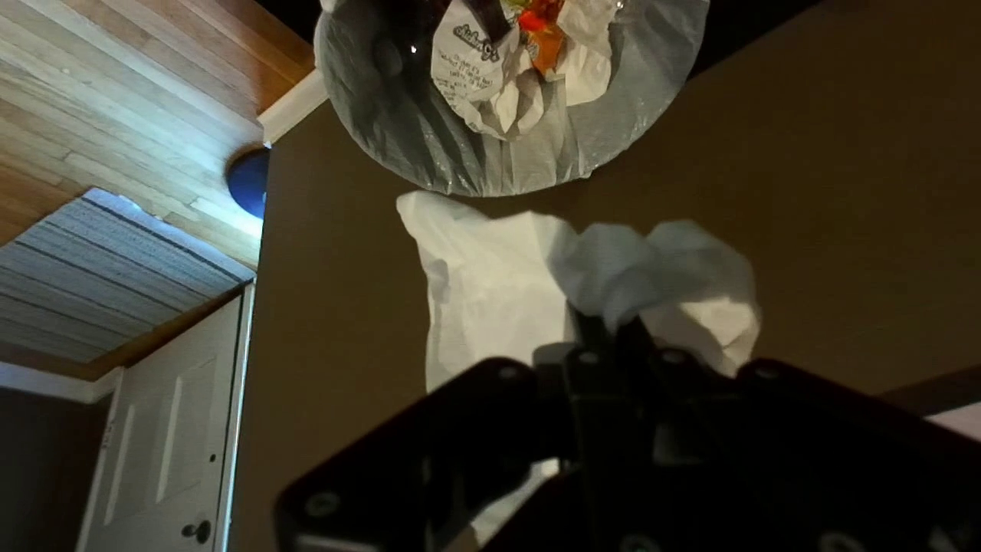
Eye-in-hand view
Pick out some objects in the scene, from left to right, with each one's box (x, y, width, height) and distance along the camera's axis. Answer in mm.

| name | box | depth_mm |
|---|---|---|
| gray striped rug | [0, 189, 255, 174] | 2112 |
| white door | [77, 297, 165, 255] | 2111 |
| blue round object | [226, 148, 44, 71] | 1752 |
| crumpled white paper bag | [314, 0, 395, 196] | 448 |
| crumpled white paper bag | [397, 192, 363, 350] | 175 |

